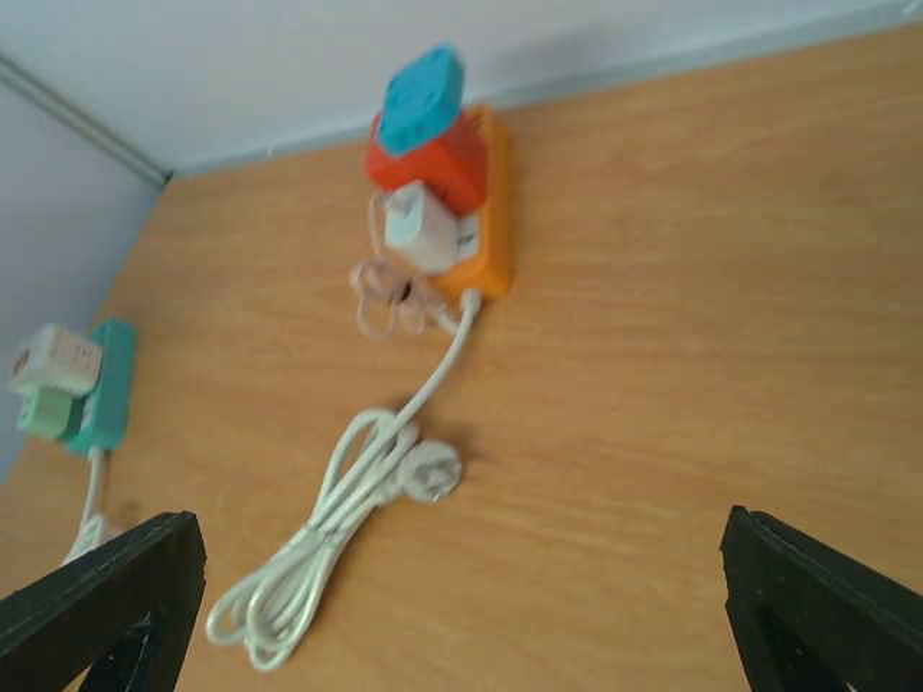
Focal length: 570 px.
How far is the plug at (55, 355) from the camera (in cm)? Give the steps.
Real size ~ 6.2 cm
Edges: (55, 326), (55, 388)
Size in the image = 388 - 326 = 62 px
Distance = focal length * real size / size in the image = 570 * 6.2 / 62 = 57.0 cm
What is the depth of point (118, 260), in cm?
81.9
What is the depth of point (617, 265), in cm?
34.1
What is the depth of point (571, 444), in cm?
30.7
